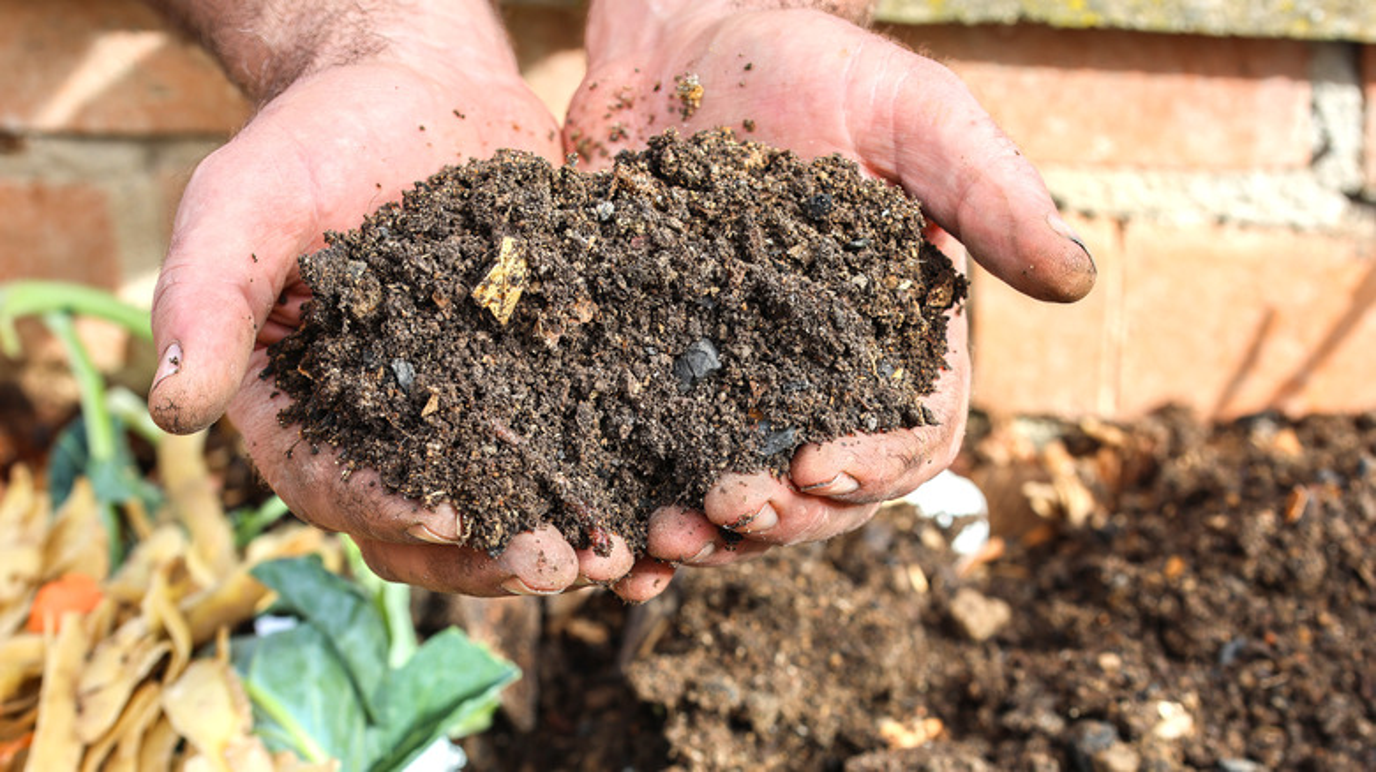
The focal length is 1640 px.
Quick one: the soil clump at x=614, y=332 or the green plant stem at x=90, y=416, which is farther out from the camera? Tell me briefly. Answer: The green plant stem, I'd say.
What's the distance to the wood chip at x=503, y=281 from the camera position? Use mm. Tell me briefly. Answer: Roughly 385 millimetres from the viewpoint.
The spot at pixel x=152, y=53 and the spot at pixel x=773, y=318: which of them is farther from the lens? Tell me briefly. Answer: It's the spot at pixel x=152, y=53.
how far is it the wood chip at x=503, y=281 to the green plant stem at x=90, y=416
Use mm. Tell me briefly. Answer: They're about 268 millimetres apart.
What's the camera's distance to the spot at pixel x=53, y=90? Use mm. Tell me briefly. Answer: It's roughly 629 millimetres from the lens.
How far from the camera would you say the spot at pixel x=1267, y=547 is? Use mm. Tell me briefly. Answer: The spot at pixel x=1267, y=547 sits about 531 millimetres away.
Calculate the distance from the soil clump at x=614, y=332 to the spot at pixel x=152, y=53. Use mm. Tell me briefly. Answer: I get 323 millimetres.
